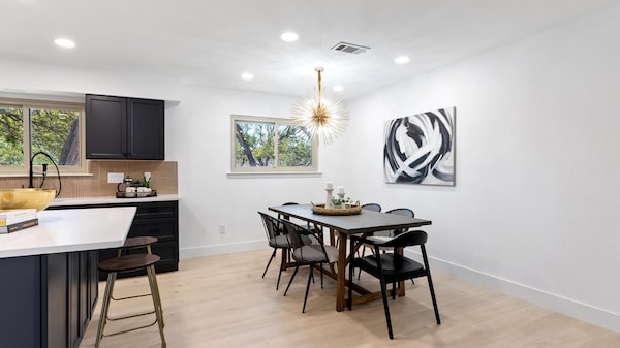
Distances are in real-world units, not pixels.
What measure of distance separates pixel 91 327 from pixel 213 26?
2681 mm

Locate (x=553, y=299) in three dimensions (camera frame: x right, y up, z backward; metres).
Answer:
(2.17, -1.12, -2.95)

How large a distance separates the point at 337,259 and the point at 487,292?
164 centimetres

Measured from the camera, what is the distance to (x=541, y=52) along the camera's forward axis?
3.03 m

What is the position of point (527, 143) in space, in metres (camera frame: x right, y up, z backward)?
(2.08, 0.30, -3.16)

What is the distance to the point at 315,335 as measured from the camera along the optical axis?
2566 millimetres

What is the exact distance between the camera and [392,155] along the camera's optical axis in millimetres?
4777

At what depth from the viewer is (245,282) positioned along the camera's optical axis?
12.3 feet

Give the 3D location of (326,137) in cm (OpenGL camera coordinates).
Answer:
(27, 62, -569)

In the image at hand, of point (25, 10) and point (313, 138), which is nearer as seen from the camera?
point (25, 10)

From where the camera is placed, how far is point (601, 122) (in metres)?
2.64

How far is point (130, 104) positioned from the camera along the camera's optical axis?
13.8 ft

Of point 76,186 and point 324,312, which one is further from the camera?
point 76,186

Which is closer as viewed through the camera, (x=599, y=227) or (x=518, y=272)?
(x=599, y=227)

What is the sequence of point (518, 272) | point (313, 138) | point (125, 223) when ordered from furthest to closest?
point (313, 138), point (518, 272), point (125, 223)

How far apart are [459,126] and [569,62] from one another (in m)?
1.19

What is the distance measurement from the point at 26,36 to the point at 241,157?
2843 mm

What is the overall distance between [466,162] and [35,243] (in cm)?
379

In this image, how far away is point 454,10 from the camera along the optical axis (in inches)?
103

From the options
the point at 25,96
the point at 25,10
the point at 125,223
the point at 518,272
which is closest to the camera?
the point at 125,223

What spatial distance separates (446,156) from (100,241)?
356 centimetres

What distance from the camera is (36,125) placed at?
13.6ft

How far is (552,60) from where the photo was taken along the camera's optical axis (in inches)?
117
